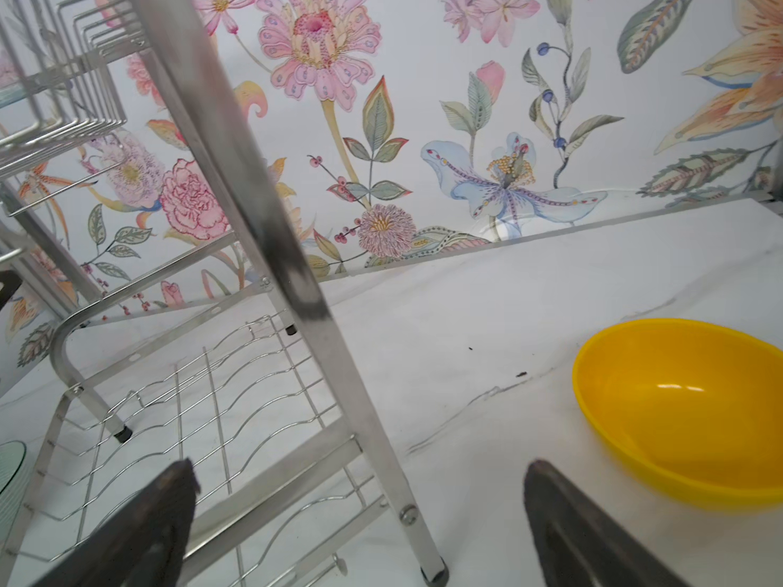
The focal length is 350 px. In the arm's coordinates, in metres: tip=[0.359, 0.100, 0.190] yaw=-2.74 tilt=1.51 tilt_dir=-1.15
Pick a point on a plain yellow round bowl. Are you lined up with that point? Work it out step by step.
Plain yellow round bowl: at (729, 428)
Where the gripper would land if it went straight down: below the picture
Error right in the picture ≈ 0.189 m
Error up in the picture ≈ 0.085 m
Picture right, in the arm's axes = (cos(yaw), sin(yaw)) = (cos(-2.74), sin(-2.74)) = (-0.920, -0.391)
Picture up, in the arm's axes = (-sin(yaw), cos(yaw)) = (0.391, -0.920)
Move = error right * picture right + error up * picture up = 0.189 * (-0.920, -0.391) + 0.085 * (0.391, -0.920) = (-0.141, -0.152) m
New position = tip + move = (0.359, 0.100) + (-0.141, -0.152) = (0.218, -0.052) m
Distance to move = sqrt((-0.141)^2 + (-0.152)^2) = 0.207 m
Lined up (within 0.02 m)? 0.207 >= 0.02, so no
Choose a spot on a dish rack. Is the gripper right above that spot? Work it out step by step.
Dish rack: at (257, 389)
Where the gripper would land if it went straight down: below the picture
Error right in the picture ≈ -0.177 m
Error up in the picture ≈ 0.241 m
Picture right, in the arm's axes = (cos(yaw), sin(yaw)) = (cos(-2.74), sin(-2.74)) = (-0.920, -0.391)
Picture up, in the arm's axes = (-sin(yaw), cos(yaw)) = (0.391, -0.920)
Move = error right * picture right + error up * picture up = -0.177 * (-0.920, -0.391) + 0.241 * (0.391, -0.920) = (0.257, -0.153) m
New position = tip + move = (0.359, 0.100) + (0.257, -0.153) = (0.616, -0.053) m
Distance to move = sqrt(0.257^2 + (-0.153)^2) = 0.299 m
Lined up (within 0.02 m)? 0.299 >= 0.02, so no
